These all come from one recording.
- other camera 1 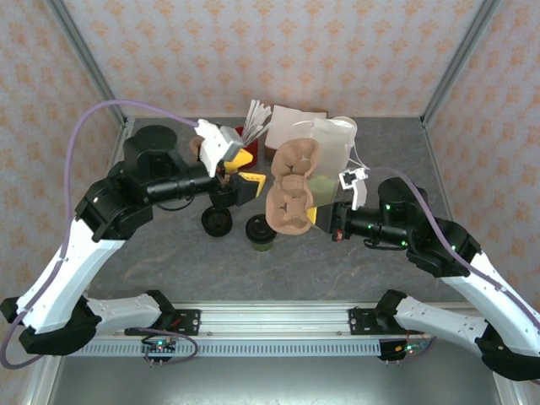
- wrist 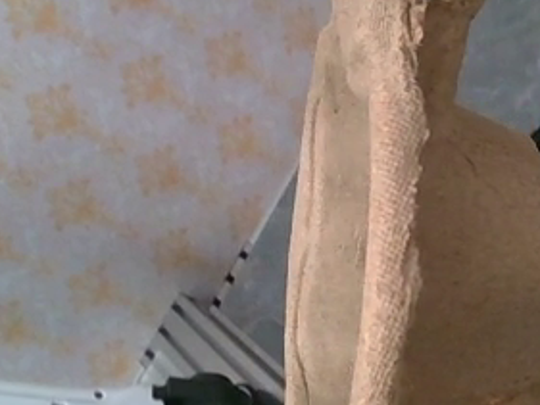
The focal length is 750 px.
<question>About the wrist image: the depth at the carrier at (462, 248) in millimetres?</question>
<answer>100 mm.</answer>
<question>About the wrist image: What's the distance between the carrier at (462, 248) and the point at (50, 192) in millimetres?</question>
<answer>709 mm.</answer>
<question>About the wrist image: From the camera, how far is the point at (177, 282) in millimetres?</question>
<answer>859 mm.</answer>
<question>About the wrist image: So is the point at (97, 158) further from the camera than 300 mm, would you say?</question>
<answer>Yes.</answer>
